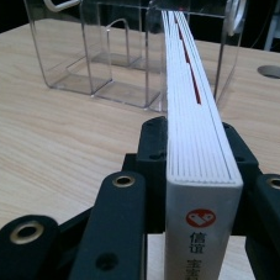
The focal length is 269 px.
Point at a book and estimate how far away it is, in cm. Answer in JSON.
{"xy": [193, 119], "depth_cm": 9.2}
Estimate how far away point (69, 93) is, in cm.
37.0
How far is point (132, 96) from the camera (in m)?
0.358
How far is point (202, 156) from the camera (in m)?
0.076
